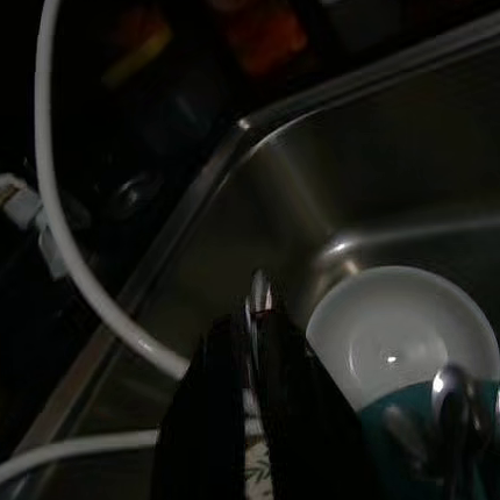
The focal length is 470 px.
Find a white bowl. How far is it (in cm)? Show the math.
Position in the image: (390, 326)
Edge pixels: (386, 266), (411, 383)
Apparent span = sqrt((411 - 386)^2 + (383 - 266)^2) = 120 px
Real span ≈ 10.5 cm
Distance = focal length * real span / apparent span = 470 * 10.5 / 120 = 41.1 cm
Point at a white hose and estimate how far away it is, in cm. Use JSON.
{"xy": [75, 262], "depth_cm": 28.5}
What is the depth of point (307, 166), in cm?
54.3
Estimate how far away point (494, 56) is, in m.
0.404
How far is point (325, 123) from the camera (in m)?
0.511
